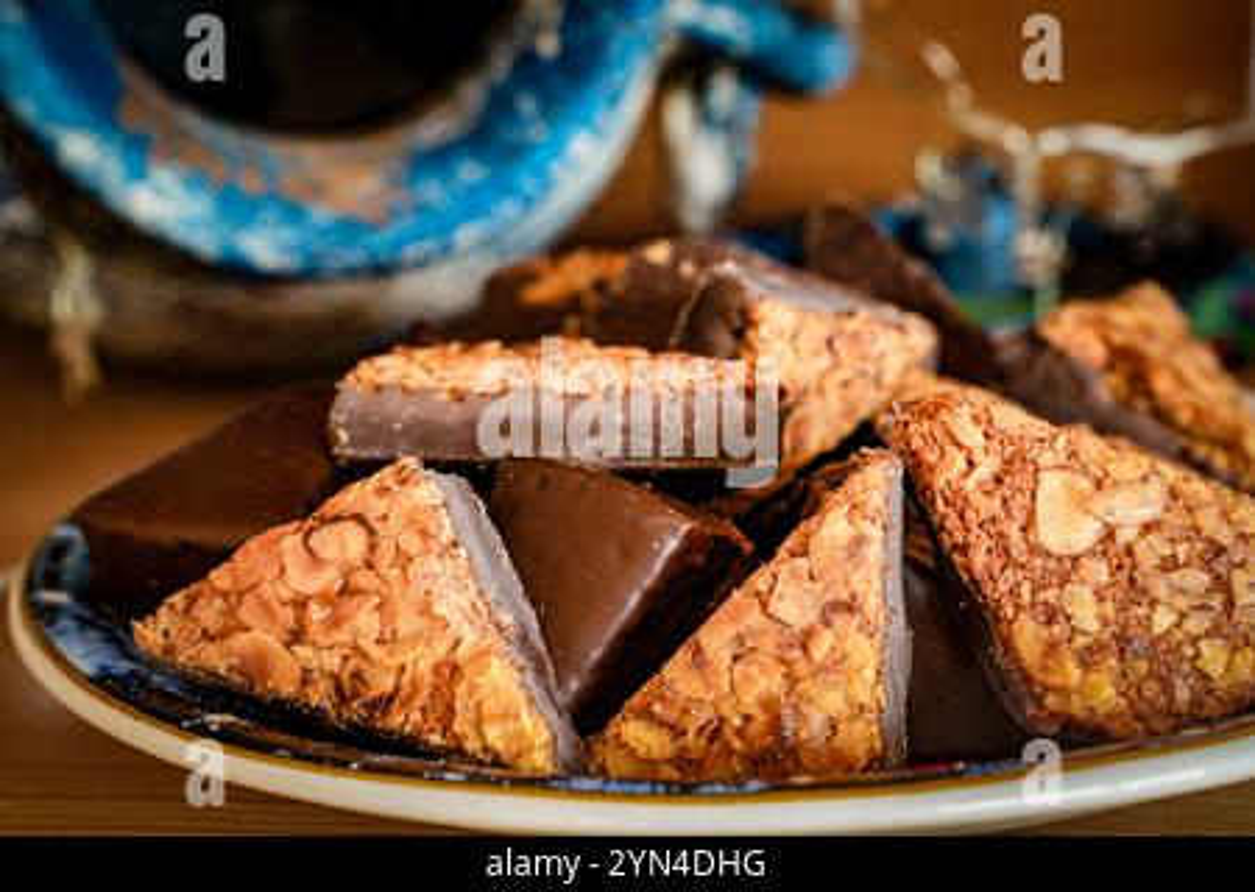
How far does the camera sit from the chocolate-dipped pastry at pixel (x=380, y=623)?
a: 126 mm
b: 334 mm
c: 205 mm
b: 334 mm
